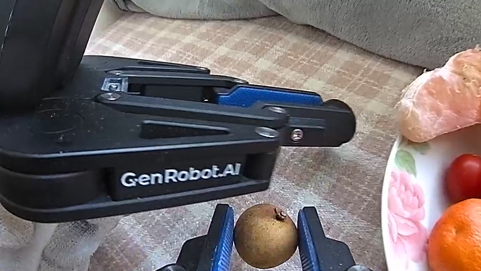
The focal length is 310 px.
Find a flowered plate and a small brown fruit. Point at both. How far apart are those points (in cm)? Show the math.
Flowered plate: pixel (405, 216), depth ≈ 12.1 cm
Small brown fruit: pixel (265, 236), depth ≈ 11.2 cm
Gap across the image ≈ 6.1 cm
Depth gap = 12.1 − 11.2 = 0.9 cm
Distance = √(gap across the image² + depth gap²) = √(6.1² + 0.9²) = 6.2 cm
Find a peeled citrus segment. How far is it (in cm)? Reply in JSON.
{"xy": [469, 94], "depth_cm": 12.0}
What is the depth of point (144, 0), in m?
0.342
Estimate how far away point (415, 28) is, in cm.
18.0
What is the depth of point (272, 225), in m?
0.114
